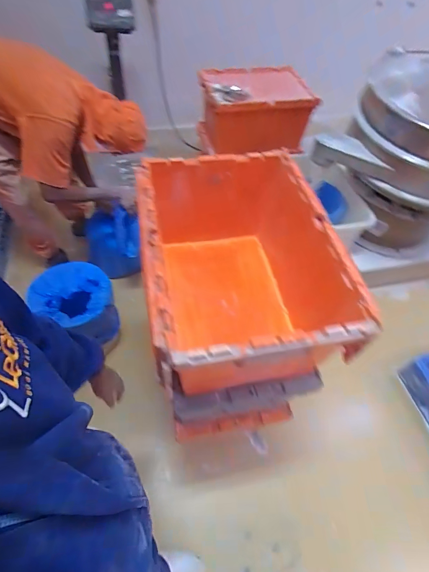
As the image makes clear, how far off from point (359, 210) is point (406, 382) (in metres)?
0.876

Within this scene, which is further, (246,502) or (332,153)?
(332,153)

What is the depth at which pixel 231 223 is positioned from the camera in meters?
1.129

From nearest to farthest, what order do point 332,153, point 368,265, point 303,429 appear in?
point 303,429, point 332,153, point 368,265

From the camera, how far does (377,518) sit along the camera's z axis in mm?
1161

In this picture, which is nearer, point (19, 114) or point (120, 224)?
point (19, 114)

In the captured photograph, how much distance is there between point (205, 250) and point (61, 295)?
645 mm

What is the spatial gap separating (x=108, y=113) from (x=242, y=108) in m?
0.963

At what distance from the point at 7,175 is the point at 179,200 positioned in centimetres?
78.6

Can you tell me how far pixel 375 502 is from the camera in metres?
1.177

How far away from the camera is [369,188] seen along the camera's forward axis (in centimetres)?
163.4

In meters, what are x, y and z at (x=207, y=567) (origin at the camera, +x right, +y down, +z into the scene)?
(-0.024, 0.987, 1.167)

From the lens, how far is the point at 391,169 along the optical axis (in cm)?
149.2

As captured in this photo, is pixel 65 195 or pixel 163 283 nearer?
pixel 163 283

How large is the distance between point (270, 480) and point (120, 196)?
4.297ft

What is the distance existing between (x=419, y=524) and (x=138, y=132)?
170.4cm

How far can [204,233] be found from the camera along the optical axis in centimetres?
116.9

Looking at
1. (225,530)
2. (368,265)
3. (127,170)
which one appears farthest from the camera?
(127,170)

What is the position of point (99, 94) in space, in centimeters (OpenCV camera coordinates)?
(-41.8, -69.7, 121.0)

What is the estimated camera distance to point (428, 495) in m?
1.130

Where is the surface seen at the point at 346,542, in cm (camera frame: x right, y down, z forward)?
(46.1, 89.6, 116.4)

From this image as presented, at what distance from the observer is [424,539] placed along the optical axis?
110.7cm

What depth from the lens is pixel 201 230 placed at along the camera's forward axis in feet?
3.813
